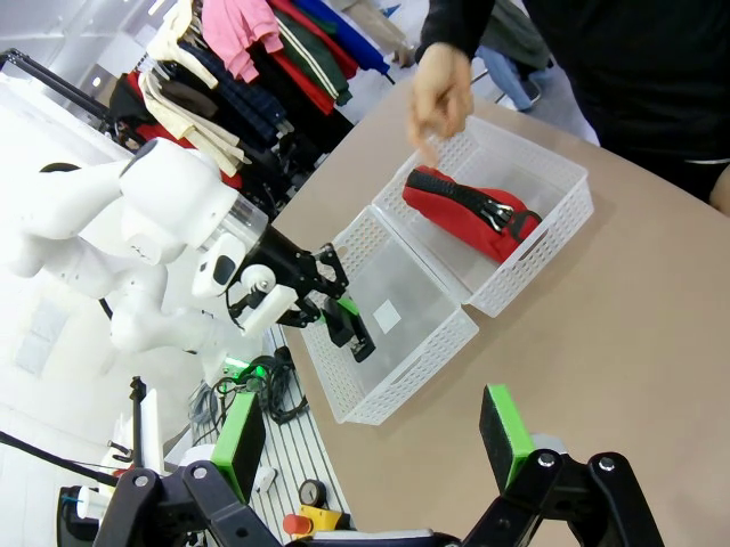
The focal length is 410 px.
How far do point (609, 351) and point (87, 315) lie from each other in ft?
7.61

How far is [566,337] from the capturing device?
0.42m

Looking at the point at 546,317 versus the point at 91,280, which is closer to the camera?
the point at 546,317

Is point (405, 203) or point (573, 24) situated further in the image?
point (405, 203)

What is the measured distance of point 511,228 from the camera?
455 mm

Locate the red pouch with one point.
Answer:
[473,218]

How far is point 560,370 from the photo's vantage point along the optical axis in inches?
16.23

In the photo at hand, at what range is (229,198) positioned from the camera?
454 mm

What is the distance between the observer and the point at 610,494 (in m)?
0.07

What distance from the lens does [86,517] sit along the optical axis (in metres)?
0.88

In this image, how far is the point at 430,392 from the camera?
51.5 cm

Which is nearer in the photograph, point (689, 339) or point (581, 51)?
point (689, 339)

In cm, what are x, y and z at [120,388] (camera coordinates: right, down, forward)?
(-147.8, 64.5, 214.5)

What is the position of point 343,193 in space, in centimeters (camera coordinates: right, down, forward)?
(-4.6, -19.3, 89.1)

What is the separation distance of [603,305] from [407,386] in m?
0.26

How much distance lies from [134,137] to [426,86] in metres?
1.97

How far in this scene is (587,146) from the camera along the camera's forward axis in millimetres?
507

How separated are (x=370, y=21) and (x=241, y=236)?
3155 millimetres
